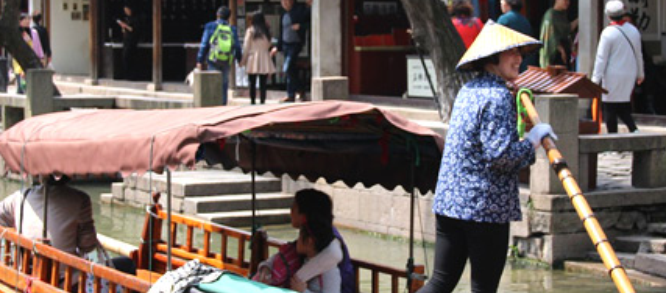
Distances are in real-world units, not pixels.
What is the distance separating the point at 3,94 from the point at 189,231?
9448 mm

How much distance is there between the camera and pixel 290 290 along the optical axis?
7.31 m

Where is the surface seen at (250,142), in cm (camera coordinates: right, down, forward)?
(-48, -2, 851)

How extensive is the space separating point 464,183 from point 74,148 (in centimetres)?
221

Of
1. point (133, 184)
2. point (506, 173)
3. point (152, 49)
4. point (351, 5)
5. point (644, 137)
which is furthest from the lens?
point (152, 49)

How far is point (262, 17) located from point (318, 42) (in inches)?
64.1

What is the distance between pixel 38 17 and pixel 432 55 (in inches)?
470

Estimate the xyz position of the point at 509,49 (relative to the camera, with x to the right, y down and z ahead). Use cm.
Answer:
(85, -47, 704)

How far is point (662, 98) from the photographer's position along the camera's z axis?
56.8ft

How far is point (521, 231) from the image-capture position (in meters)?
11.9

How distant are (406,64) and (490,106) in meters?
14.7

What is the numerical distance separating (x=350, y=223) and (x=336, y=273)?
242 inches

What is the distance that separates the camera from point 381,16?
21638 mm

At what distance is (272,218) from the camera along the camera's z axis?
14.4 metres

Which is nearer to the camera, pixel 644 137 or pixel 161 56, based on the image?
pixel 644 137

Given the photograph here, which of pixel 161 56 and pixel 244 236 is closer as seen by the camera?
pixel 244 236

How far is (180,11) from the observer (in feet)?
85.4

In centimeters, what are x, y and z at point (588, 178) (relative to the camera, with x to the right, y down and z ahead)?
(209, 26, 1186)

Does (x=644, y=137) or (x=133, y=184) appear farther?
(x=133, y=184)

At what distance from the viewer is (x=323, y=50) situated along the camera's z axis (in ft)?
70.7

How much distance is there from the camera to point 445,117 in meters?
14.0

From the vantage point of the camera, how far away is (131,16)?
2651 centimetres

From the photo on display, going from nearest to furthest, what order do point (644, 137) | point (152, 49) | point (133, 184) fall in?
1. point (644, 137)
2. point (133, 184)
3. point (152, 49)
